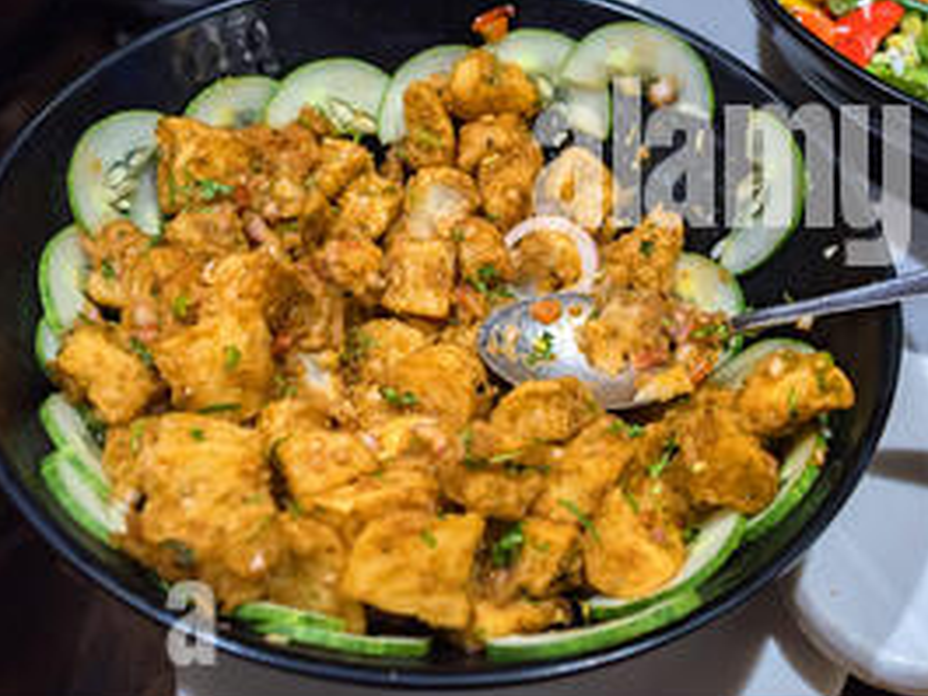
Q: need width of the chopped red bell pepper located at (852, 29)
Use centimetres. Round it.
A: Approximately 2cm.
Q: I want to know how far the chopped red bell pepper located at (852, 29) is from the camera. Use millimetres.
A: That's 768mm.
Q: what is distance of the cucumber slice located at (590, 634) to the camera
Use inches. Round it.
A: That's 22in.
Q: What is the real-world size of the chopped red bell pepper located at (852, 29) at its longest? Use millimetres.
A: 37mm end to end.
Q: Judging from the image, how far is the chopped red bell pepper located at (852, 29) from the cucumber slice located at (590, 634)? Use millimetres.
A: Somewhere around 298mm.
